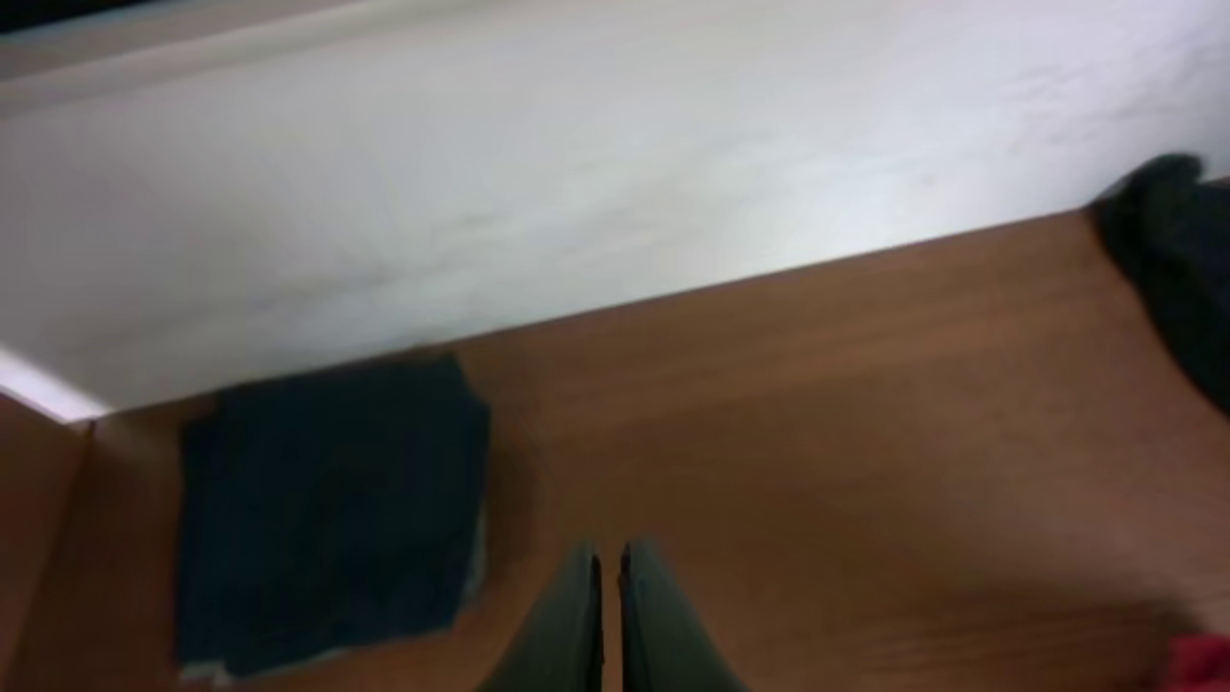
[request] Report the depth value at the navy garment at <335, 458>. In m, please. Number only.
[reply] 0.579
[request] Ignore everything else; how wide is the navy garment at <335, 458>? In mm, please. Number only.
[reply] 264
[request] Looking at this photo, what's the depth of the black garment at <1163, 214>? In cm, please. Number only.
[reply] 64.9
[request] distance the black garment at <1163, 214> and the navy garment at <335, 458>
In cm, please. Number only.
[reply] 87.5
